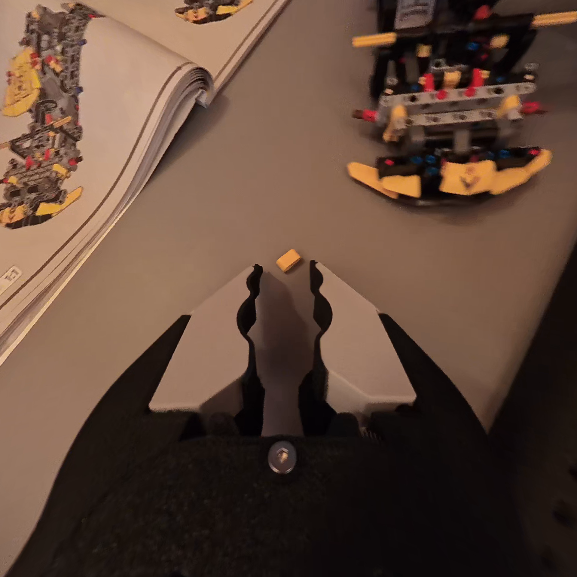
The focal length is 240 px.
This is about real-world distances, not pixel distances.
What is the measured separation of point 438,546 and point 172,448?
5.1 cm

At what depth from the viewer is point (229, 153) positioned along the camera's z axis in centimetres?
17.9

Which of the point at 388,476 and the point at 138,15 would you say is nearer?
the point at 388,476

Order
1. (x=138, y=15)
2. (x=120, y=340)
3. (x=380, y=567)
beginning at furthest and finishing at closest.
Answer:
(x=138, y=15)
(x=120, y=340)
(x=380, y=567)

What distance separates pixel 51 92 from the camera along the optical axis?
0.172m

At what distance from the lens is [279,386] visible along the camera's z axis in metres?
0.148

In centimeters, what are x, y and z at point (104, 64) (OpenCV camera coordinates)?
(-12.4, -15.1, 16.3)

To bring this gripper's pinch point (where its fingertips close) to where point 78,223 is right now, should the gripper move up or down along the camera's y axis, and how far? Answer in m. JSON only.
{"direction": "up", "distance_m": 0.031}

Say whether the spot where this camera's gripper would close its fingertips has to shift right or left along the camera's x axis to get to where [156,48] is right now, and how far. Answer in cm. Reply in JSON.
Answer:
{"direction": "left", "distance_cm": 9.0}

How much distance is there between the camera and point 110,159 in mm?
170

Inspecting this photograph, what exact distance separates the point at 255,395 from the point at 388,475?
111 millimetres

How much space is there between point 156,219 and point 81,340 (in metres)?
0.092

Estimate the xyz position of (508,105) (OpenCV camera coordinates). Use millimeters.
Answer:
(129, -108, 142)

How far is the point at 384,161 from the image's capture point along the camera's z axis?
157 mm

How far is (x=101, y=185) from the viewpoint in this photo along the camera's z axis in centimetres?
17.1

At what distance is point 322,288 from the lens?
0.108 meters

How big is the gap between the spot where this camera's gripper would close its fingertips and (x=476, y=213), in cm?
13.6

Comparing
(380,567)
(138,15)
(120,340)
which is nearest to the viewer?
(380,567)

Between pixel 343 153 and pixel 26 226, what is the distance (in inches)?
9.05

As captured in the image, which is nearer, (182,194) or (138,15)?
(182,194)

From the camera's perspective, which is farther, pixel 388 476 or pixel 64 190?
pixel 64 190

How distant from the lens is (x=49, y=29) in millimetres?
166

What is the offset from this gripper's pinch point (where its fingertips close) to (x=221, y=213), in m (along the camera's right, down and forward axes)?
(-0.047, -0.038, 0.017)

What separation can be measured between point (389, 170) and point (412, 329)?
101mm

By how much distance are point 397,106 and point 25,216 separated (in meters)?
0.260

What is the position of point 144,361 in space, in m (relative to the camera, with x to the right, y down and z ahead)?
(-0.044, 0.022, 0.075)

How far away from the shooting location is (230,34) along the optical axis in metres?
0.197
